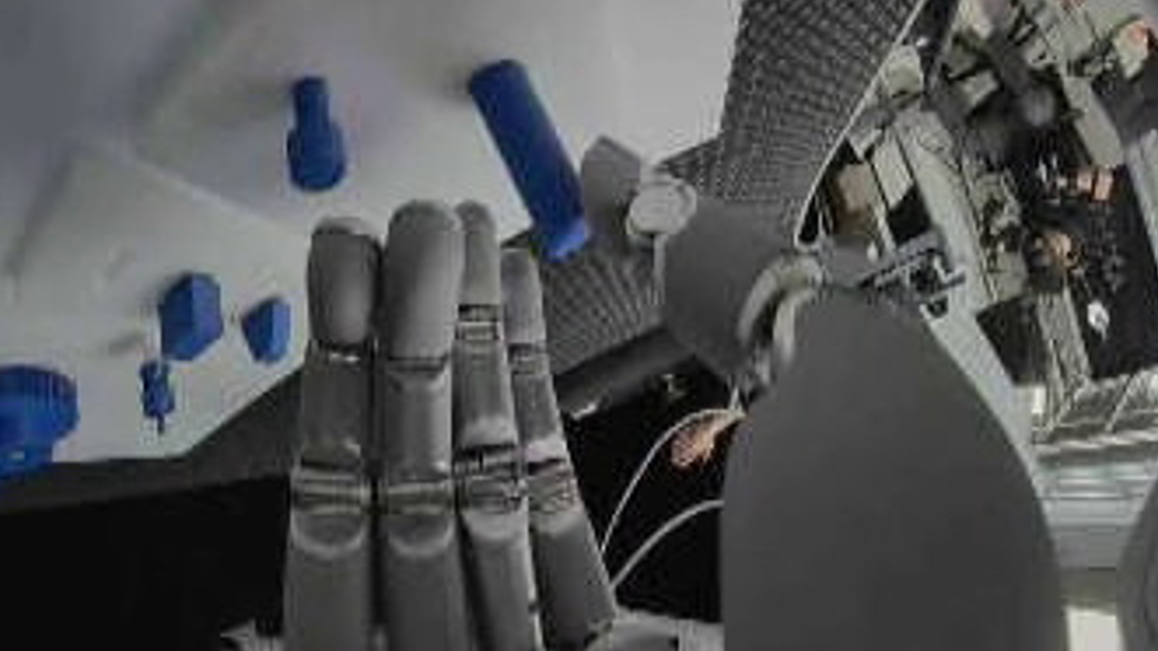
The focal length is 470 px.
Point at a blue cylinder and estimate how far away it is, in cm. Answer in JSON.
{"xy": [502, 92], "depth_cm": 10.9}
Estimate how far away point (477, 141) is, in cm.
13.9
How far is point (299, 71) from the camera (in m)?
0.081
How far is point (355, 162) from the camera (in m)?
0.117
